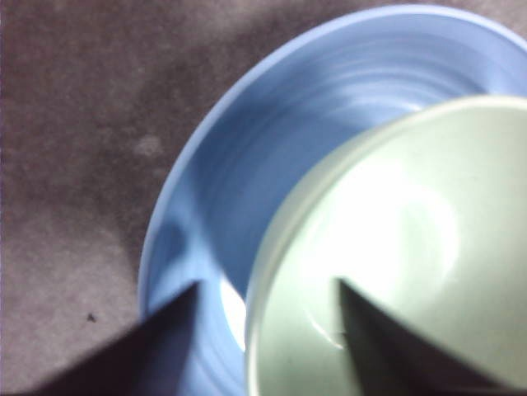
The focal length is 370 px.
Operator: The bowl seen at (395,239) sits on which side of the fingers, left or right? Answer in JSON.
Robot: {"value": "right"}
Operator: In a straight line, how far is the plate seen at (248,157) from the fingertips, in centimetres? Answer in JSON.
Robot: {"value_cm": 5.0}
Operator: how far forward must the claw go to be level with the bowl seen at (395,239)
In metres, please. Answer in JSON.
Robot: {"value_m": 0.038}
